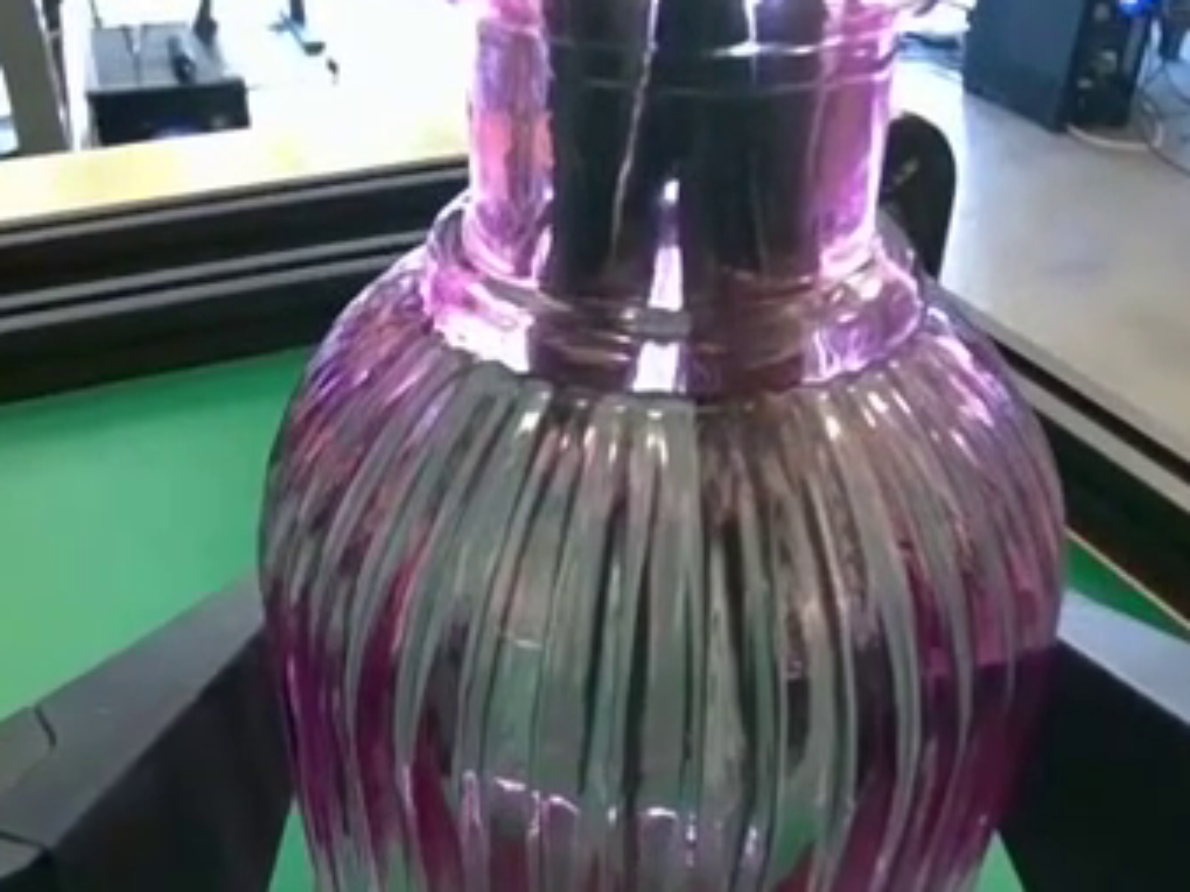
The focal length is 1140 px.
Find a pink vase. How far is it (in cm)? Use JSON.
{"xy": [663, 526], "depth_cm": 7.0}
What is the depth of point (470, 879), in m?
0.078
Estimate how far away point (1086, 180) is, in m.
2.726
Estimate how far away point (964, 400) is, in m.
0.079
